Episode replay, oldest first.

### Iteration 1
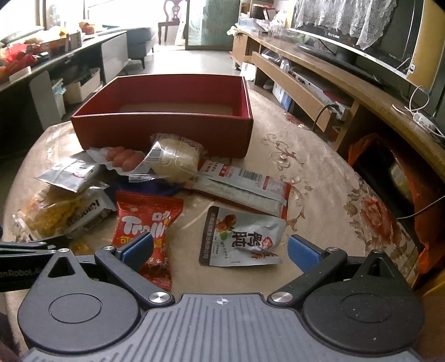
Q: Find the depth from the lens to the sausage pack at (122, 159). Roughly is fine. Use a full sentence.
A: Seen from the camera, the sausage pack at (122, 159) lies at a depth of 251 mm.

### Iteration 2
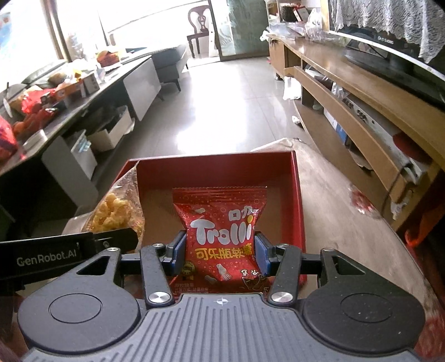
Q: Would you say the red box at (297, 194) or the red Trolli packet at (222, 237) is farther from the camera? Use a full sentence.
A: For the red box at (297, 194) versus the red Trolli packet at (222, 237), the deeper object is the red box.
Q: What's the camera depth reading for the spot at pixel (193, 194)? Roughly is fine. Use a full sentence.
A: The camera is separated from the spot at pixel (193, 194) by 149 mm.
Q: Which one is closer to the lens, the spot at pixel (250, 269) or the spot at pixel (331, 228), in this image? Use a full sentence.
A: Of the spot at pixel (250, 269) and the spot at pixel (331, 228), the lower depth value goes to the spot at pixel (250, 269).

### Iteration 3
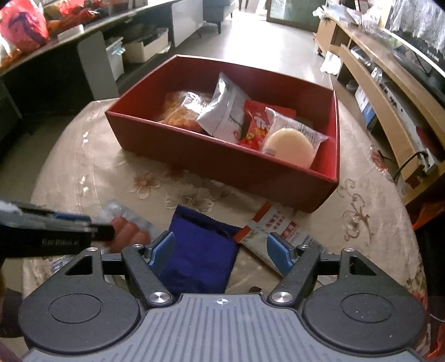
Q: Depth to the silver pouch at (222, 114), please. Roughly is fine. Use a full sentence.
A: Relative to the camera, the silver pouch at (222, 114) sits at a depth of 255 mm.
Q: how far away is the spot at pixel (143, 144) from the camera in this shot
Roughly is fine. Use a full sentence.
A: The spot at pixel (143, 144) has a depth from the camera of 249 mm.

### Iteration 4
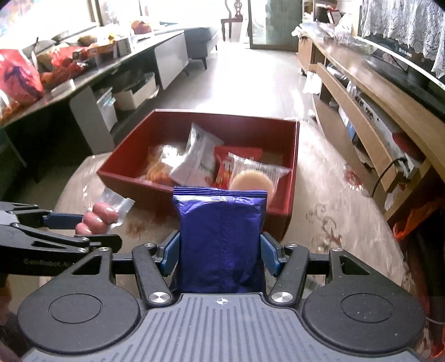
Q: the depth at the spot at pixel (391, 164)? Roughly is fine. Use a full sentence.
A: Seen from the camera, the spot at pixel (391, 164) lies at a depth of 278 mm.
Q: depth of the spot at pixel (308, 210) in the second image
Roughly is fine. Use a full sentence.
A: The estimated depth of the spot at pixel (308, 210) in the second image from the camera is 286 mm.
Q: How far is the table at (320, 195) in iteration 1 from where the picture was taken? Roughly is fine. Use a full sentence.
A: The depth of the table at (320, 195) in iteration 1 is 274 mm.
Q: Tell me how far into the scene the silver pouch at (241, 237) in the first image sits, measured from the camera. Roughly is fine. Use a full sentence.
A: Looking through the camera, the silver pouch at (241, 237) in the first image is about 214 mm away.
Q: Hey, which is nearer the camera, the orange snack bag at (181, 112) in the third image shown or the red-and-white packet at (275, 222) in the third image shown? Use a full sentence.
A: Between the orange snack bag at (181, 112) in the third image shown and the red-and-white packet at (275, 222) in the third image shown, the one that comes first in depth is the red-and-white packet.
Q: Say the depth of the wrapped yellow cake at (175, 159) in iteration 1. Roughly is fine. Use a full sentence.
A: The range from the camera to the wrapped yellow cake at (175, 159) in iteration 1 is 225 mm.
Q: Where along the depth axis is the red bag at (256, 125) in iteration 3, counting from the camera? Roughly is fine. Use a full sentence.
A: Relative to the camera, the red bag at (256, 125) in iteration 3 sits at a depth of 266 mm.
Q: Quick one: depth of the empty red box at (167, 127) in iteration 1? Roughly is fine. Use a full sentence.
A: Along the camera's viewing axis, the empty red box at (167, 127) in iteration 1 is 270 mm out.
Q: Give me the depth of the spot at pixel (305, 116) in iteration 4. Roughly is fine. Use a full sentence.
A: The estimated depth of the spot at pixel (305, 116) in iteration 4 from the camera is 984 mm.
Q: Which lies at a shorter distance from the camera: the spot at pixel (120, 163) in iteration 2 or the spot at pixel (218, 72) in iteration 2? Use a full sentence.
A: Comparing the spot at pixel (120, 163) in iteration 2 and the spot at pixel (218, 72) in iteration 2, the smaller distance from the camera belongs to the spot at pixel (120, 163) in iteration 2.
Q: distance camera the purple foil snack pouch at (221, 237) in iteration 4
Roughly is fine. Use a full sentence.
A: Seen from the camera, the purple foil snack pouch at (221, 237) in iteration 4 lies at a depth of 128 mm.
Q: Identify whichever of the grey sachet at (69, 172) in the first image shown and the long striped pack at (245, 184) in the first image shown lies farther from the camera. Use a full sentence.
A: Between the long striped pack at (245, 184) in the first image shown and the grey sachet at (69, 172) in the first image shown, the one that lies farther from the camera is the long striped pack.
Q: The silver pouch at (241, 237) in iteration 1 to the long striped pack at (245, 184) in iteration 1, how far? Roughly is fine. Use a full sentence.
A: The silver pouch at (241, 237) in iteration 1 and the long striped pack at (245, 184) in iteration 1 sit about 78 mm from each other.
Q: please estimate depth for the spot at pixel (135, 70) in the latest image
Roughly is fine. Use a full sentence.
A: The range from the camera to the spot at pixel (135, 70) in the latest image is 905 mm.
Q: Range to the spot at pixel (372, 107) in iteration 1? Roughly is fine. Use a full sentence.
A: Seen from the camera, the spot at pixel (372, 107) in iteration 1 lies at a depth of 306 mm.
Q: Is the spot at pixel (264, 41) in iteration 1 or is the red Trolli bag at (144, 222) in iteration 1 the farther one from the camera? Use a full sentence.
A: Comparing the red Trolli bag at (144, 222) in iteration 1 and the spot at pixel (264, 41) in iteration 1, the more distant object is the spot at pixel (264, 41) in iteration 1.
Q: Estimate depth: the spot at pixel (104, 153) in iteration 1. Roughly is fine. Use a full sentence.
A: The camera depth at the spot at pixel (104, 153) in iteration 1 is 252 mm.
